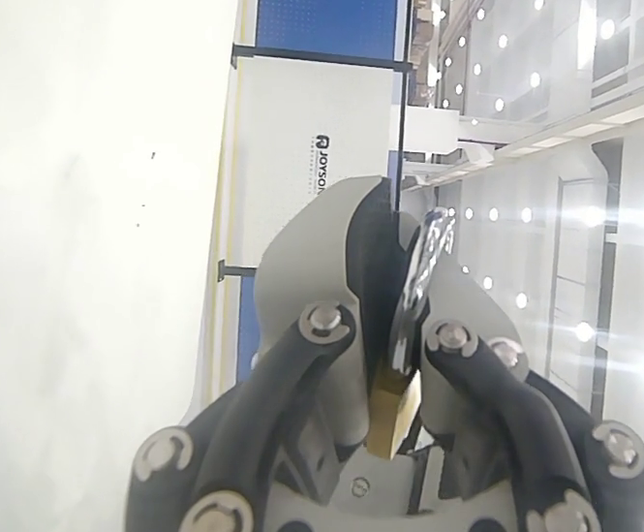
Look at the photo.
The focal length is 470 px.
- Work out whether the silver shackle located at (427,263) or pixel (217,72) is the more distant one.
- Pixel (217,72)
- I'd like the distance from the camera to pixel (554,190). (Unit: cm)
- 510.6 centimeters
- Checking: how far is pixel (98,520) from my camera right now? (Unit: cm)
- 42.7 centimeters
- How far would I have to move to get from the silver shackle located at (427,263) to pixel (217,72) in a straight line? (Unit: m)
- 0.556 meters
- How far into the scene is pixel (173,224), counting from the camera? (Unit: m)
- 0.518 meters
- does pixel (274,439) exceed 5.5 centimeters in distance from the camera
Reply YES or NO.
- YES
